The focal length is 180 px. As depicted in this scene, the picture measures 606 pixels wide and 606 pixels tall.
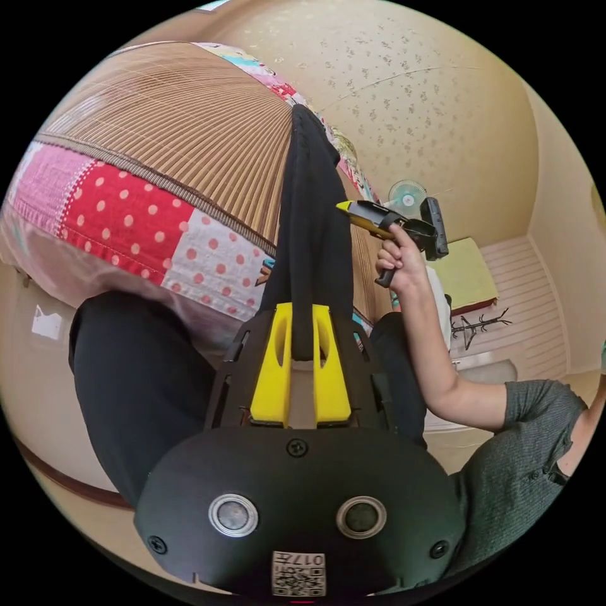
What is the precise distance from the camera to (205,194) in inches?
5.26

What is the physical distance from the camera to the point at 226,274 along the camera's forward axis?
0.157 m

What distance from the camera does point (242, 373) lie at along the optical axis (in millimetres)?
74

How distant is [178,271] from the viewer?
0.127 meters

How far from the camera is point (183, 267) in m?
0.129

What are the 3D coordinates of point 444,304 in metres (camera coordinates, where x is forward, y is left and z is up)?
(0.695, -0.661, 0.022)

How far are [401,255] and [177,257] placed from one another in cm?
30.1

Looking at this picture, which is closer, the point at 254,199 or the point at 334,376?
the point at 334,376

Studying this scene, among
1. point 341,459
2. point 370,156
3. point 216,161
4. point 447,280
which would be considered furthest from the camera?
point 447,280

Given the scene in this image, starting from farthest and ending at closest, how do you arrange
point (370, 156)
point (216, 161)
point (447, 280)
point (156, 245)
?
point (447, 280), point (370, 156), point (216, 161), point (156, 245)

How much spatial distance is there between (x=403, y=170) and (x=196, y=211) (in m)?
1.972

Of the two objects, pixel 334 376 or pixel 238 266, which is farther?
pixel 238 266

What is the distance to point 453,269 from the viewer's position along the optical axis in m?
1.874

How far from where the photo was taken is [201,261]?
0.137m

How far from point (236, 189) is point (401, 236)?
25.0cm

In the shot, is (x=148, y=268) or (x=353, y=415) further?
(x=148, y=268)

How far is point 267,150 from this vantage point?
24.0 cm

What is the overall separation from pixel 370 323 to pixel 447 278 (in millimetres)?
2287

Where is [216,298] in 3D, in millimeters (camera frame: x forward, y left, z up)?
(160, 86, 11)

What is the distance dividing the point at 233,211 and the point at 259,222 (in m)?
0.036

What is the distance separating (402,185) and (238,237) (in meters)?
1.760

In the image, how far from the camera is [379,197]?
154.8 centimetres

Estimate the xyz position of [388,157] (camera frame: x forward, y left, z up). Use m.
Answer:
(1.167, -0.758, 1.384)
